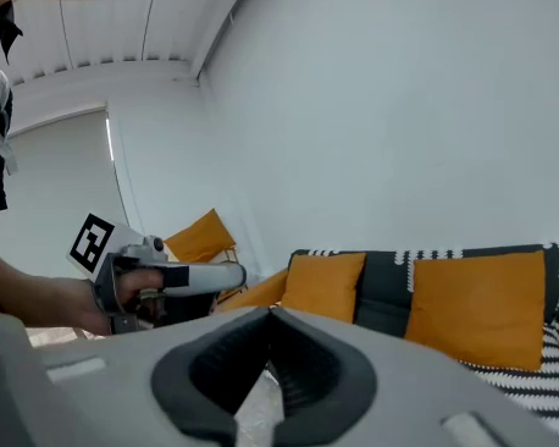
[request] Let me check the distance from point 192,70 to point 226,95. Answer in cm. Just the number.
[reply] 65.7
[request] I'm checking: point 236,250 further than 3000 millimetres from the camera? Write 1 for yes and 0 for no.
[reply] 0
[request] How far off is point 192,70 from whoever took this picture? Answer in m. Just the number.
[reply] 1.586
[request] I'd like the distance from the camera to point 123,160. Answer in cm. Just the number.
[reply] 128.7
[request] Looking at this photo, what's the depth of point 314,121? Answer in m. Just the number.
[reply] 1.005
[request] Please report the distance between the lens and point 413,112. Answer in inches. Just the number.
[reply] 24.7
